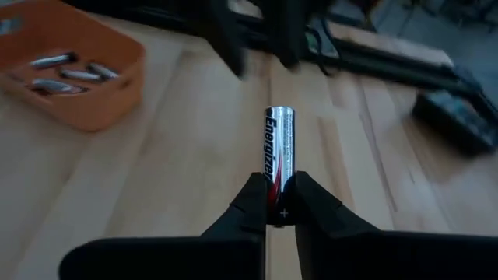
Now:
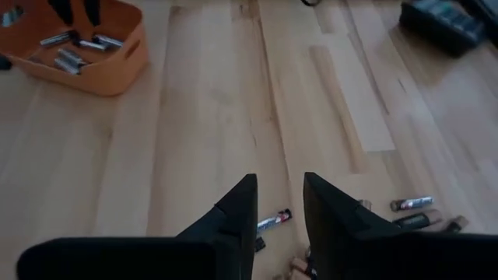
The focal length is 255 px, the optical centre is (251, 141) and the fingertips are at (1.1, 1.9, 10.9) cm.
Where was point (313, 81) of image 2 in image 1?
[317, 155]
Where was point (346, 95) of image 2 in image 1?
[350, 178]
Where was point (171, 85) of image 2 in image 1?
[159, 130]
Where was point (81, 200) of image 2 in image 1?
out of view
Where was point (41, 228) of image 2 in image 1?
out of view
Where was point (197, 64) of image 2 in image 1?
[193, 114]
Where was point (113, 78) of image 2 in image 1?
[94, 112]
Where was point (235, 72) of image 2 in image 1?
[232, 130]
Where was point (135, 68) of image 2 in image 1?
[123, 105]
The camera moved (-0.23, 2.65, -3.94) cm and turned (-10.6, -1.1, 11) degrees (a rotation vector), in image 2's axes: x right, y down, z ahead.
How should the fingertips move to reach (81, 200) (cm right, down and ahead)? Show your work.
Same point in image 1: out of view, so can't triangulate
Estimated depth ≈ 23.5 cm
Right of the camera = (x - centre x) * depth / focal length = (81 - 251) * 23.5 / 255 = -15.7 cm
Down from the camera = (y - centre y) * depth / focal length = (200 - 141) * 23.5 / 255 = 5.4 cm
Offset = (right, down, depth) - fingertips = (-15.7, 5.4, 23.5) - (1.1, 1.9, 10.9) = (-16.8, 3.5, 12.6) cm
Would closing now pinch that exact spot? no
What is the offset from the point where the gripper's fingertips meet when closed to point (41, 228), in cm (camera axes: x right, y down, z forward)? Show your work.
Same point in image 1: out of view, so can't triangulate
Estimated depth ≈ 22.0 cm
Right of the camera ≈ -18.3 cm
Down from the camera ≈ 7.6 cm
Offset = (right, down, depth) - fingertips = (-18.3, 7.6, 22.0) - (1.1, 1.9, 10.9) = (-19.4, 5.7, 11.1) cm
Would closing now pinch that exact spot? no
